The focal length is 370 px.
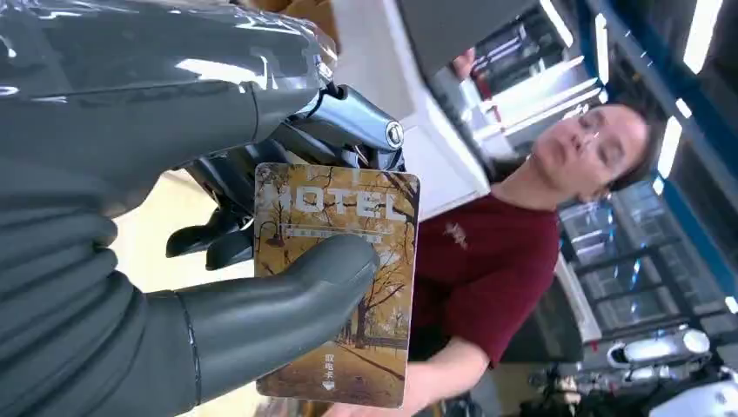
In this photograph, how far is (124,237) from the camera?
0.931ft

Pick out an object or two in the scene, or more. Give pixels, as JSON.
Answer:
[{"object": "card", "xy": [383, 306]}]
